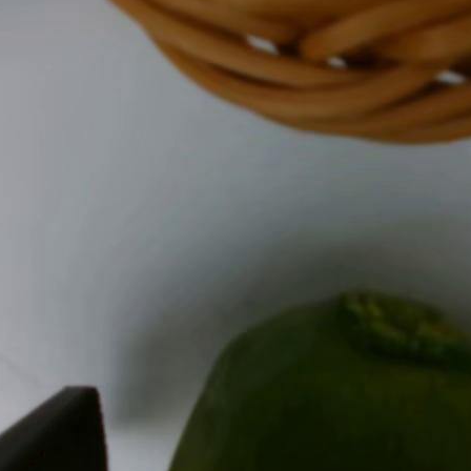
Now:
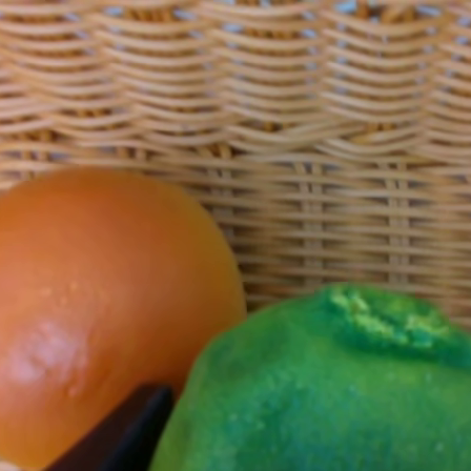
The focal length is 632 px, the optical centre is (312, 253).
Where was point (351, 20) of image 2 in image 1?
out of view
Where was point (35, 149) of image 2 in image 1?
out of view
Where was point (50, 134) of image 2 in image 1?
out of view
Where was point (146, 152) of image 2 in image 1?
out of view
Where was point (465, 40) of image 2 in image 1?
out of view
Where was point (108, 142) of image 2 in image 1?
out of view
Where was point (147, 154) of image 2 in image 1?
out of view
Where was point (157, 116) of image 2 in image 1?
out of view
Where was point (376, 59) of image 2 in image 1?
out of view
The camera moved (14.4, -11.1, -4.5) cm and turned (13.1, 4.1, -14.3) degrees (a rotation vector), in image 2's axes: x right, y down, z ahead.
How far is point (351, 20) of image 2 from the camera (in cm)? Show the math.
In image 1: out of view, so can't triangulate
Depth by eye ≈ 13.5 cm
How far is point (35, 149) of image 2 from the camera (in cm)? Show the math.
In image 1: out of view, so can't triangulate
Depth by eye ≈ 16.9 cm
